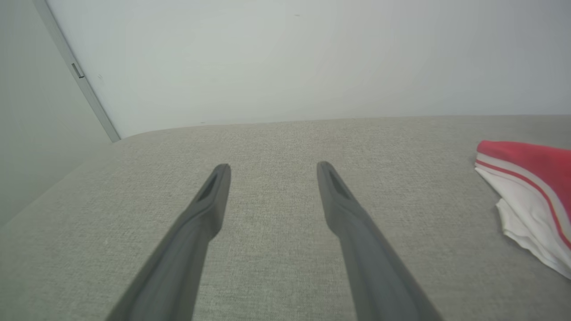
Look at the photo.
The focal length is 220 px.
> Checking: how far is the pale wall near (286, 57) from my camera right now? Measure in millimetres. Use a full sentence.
From the lens, the pale wall near (286, 57) is about 491 mm away.
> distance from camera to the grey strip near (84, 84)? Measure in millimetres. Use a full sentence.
Seen from the camera, the grey strip near (84, 84) lies at a depth of 543 mm.
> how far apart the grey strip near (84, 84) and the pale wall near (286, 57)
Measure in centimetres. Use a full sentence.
Between the grey strip near (84, 84) and the pale wall near (286, 57), the distance is 52.9 cm.
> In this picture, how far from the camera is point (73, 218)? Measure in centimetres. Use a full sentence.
Seen from the camera, point (73, 218) lies at a depth of 23.0 cm.
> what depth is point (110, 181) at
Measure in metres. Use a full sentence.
The depth of point (110, 181) is 0.281 m.
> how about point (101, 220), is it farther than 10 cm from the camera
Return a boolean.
true
